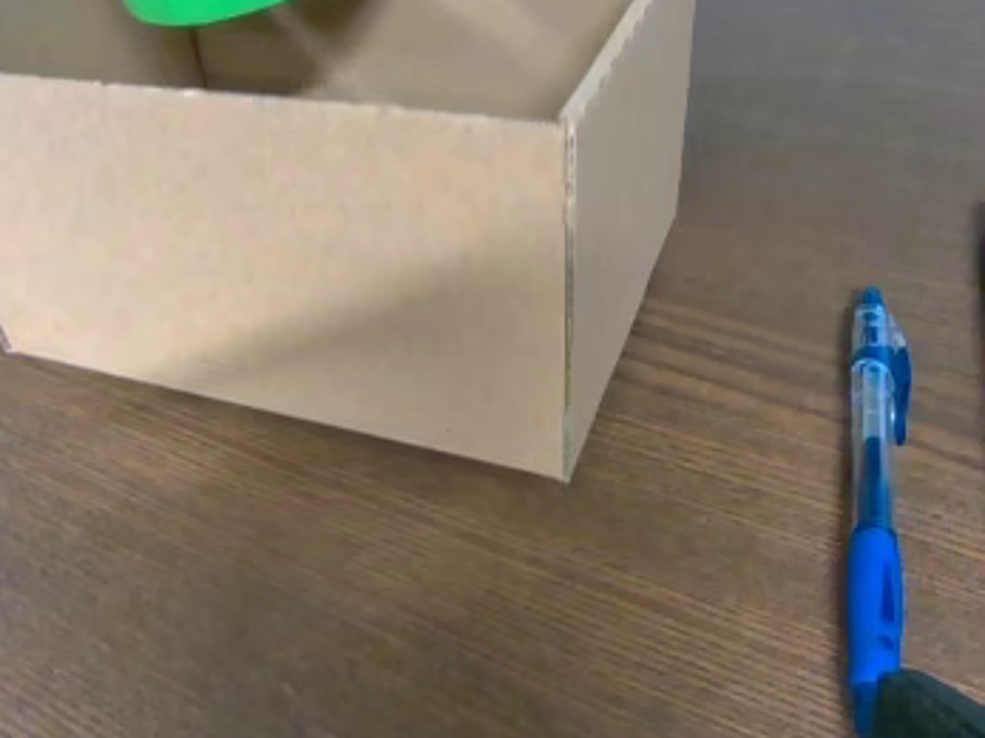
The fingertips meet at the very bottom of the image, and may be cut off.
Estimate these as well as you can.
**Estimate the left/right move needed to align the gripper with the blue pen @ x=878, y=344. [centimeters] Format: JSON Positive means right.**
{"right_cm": 12.9}

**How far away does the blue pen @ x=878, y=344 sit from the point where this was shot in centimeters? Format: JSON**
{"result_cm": 26.4}

